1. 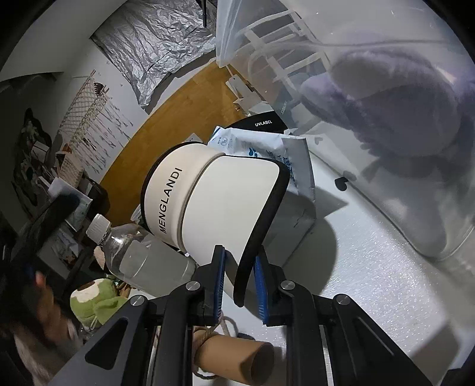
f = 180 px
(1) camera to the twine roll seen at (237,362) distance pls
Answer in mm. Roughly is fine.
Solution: 101 mm
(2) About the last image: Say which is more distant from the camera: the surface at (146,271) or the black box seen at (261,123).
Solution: the black box seen at (261,123)
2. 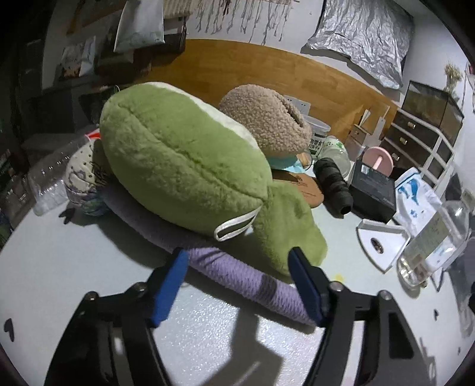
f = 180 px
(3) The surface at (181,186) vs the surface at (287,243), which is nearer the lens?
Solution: the surface at (181,186)
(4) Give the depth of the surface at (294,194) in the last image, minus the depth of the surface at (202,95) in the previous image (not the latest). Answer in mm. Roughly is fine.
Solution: -761 mm
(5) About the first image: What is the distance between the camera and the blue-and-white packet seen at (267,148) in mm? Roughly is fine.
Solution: 215 mm
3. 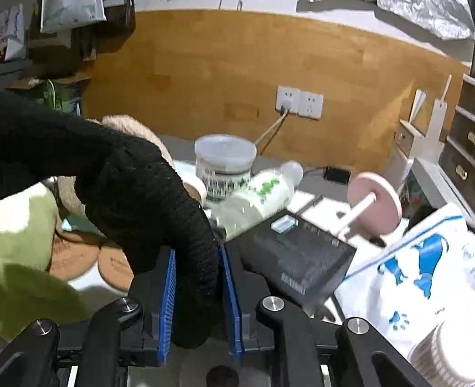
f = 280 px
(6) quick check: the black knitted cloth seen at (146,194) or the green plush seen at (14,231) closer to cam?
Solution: the black knitted cloth
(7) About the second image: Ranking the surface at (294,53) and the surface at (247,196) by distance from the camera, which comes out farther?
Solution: the surface at (294,53)
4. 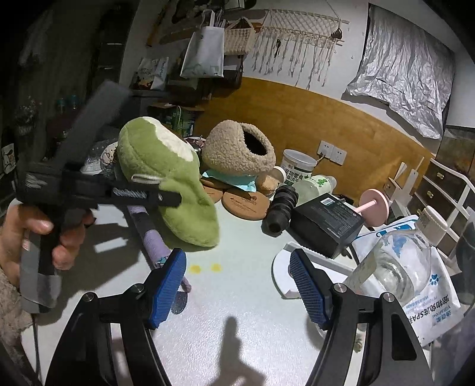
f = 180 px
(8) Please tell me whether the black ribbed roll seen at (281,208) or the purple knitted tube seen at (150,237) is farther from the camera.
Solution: the black ribbed roll
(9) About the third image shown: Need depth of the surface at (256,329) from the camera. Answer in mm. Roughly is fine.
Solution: 75 mm
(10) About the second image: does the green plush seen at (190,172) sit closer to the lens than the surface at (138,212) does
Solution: yes
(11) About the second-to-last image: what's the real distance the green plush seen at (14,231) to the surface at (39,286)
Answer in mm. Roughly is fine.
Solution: 58 mm
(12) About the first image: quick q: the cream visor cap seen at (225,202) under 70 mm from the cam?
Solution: no
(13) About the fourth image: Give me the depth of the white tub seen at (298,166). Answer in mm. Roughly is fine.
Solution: 408 mm
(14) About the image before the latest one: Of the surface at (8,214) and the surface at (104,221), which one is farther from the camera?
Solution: the surface at (8,214)
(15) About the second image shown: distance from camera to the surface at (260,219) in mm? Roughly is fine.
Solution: 130 mm
